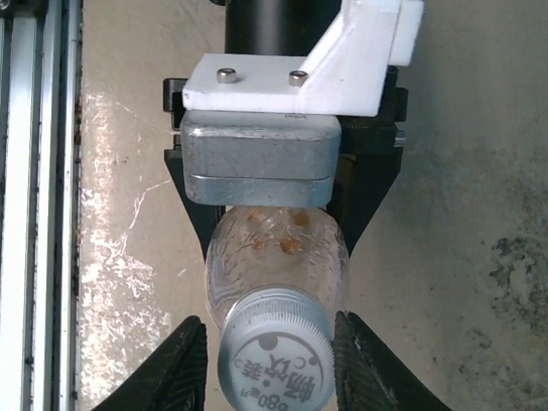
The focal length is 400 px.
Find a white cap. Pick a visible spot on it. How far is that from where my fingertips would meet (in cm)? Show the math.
Where the fingertips would meet: at (270, 334), depth ≈ 9.6 cm
White cap: at (276, 353), depth ≈ 9.2 cm
Ahead = object depth - fingertip depth = 9.2 - 9.6 = -0.4 cm
Right of the fingertips ≈ 0.1 cm
Down from the fingertips ≈ 0.3 cm
Distance = √(ahead² + right² + down²) = √((-0.4)² + 0.1² + 0.3²) = 0.5 cm
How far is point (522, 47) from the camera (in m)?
0.391
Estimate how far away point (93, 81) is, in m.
0.367
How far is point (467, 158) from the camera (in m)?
0.372
